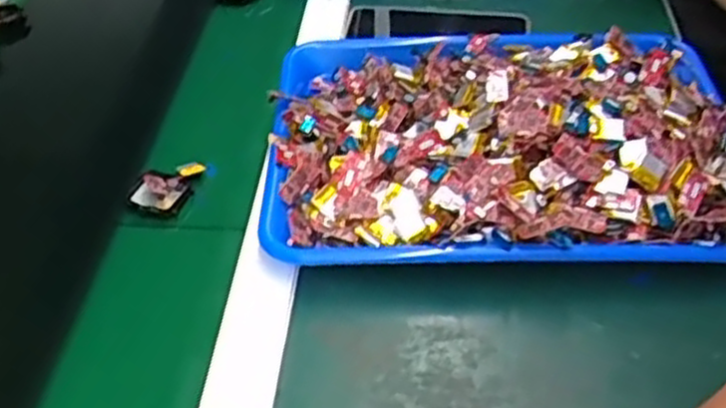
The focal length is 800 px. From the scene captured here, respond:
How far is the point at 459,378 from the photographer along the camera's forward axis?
462mm

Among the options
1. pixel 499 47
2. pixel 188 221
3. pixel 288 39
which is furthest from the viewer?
pixel 288 39

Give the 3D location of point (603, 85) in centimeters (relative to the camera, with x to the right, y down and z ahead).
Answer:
(16.9, -8.4, 56.5)

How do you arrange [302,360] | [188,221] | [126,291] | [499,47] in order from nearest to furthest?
[302,360]
[126,291]
[188,221]
[499,47]

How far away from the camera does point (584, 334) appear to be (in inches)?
18.93

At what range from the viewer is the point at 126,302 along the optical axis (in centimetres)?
51.0

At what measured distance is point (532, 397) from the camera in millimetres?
450

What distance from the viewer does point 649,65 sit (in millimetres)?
589

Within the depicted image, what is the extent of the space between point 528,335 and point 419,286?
7.1cm

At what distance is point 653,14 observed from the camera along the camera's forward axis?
784 millimetres

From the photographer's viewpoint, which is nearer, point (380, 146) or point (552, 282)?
point (552, 282)

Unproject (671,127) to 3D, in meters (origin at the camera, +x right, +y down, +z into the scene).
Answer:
(0.204, -0.051, 0.533)

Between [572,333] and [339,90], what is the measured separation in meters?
0.255

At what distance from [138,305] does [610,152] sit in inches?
12.39

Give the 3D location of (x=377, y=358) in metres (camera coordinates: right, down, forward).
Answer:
(0.008, 0.092, 0.478)

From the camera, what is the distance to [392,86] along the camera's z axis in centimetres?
59.7

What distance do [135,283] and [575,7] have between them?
0.512 metres

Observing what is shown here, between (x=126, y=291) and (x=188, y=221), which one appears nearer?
(x=126, y=291)

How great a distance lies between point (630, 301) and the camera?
1.602 ft

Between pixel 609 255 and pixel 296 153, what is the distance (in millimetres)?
216

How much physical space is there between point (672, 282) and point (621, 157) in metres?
0.082

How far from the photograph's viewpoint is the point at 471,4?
30.56 inches
